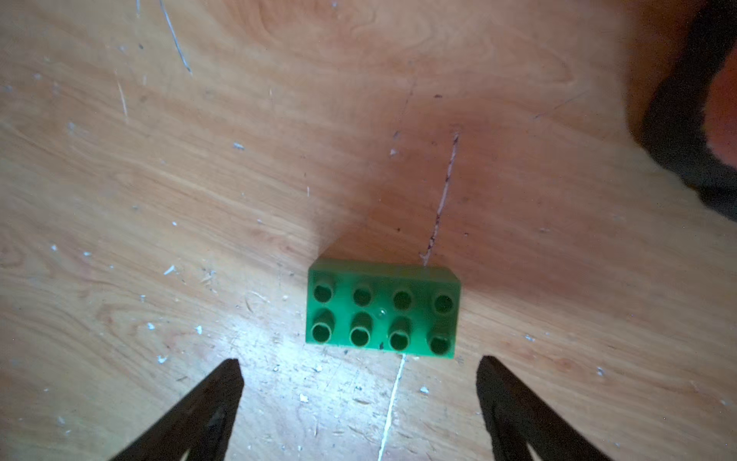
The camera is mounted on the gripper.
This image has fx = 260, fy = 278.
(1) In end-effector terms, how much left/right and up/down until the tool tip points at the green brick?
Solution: About 10 mm to the right and 11 mm up.
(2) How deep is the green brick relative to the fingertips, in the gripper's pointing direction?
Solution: Still 20 mm.
